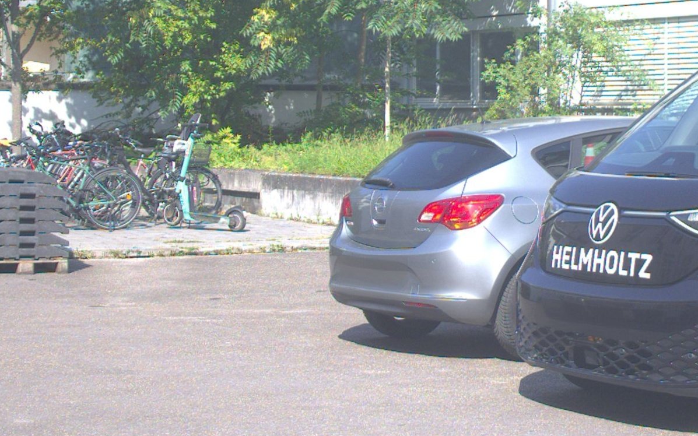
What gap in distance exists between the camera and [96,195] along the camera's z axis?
75.3 ft

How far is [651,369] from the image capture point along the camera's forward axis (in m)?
9.83

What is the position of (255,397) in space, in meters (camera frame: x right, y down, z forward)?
(-0.50, 0.95, 10.76)

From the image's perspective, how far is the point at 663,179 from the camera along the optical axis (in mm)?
9965

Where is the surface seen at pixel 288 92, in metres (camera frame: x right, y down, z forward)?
(-0.99, -2.06, 32.99)

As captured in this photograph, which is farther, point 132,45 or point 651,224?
point 132,45

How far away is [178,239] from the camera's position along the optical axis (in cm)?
2178

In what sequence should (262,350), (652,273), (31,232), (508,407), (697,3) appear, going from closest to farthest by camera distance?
(652,273)
(508,407)
(262,350)
(31,232)
(697,3)

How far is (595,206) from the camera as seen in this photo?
10001 millimetres

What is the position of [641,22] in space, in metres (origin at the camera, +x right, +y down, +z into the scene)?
(4.08, -2.71, 27.73)

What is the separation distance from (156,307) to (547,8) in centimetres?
1136

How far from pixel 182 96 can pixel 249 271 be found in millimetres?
9936

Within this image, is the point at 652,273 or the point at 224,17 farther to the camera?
the point at 224,17

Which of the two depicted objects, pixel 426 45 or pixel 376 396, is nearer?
pixel 376 396

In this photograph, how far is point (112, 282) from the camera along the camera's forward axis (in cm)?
1808

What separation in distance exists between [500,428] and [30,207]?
952 centimetres

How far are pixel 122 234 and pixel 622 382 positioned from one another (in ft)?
44.0

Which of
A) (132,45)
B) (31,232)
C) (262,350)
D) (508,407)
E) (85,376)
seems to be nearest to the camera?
(508,407)

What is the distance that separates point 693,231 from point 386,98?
19532 mm

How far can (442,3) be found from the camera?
82.1 feet

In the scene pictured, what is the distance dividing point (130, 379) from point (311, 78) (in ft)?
59.8

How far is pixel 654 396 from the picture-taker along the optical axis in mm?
9357

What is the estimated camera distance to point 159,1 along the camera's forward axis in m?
30.0
